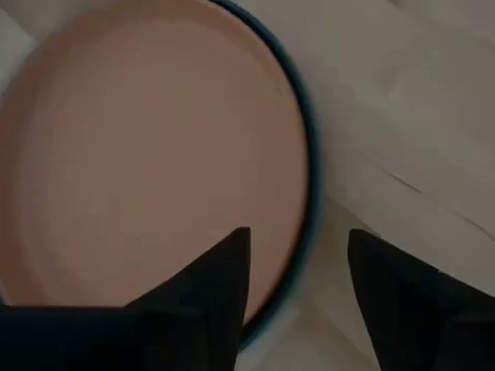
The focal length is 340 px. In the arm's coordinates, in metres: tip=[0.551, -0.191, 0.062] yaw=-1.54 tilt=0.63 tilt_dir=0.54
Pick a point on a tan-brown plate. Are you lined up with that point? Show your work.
Tan-brown plate: at (143, 158)
Spot straight below the gripper: (334, 249)
Gap right in the picture ≈ -0.103 m
Gap up in the picture ≈ 0.050 m
Picture right, in the arm's axes = (cos(yaw), sin(yaw)) = (cos(-1.54), sin(-1.54)) = (0.031, -1.000)
Picture up, in the arm's axes = (-sin(yaw), cos(yaw)) = (1.000, 0.031)
Move = gap right × picture right + gap up × picture up = -0.103 × (0.031, -1.000) + 0.050 × (1.000, 0.031) = (0.047, 0.105) m
Goal = tip + move = (0.551, -0.191) + (0.047, 0.105) = (0.598, -0.086) m
Distance to move = √(0.047² + 0.105²) = 0.115 m
Lined up (within 0.02 m)? 0.115 ≥ 0.02, so no
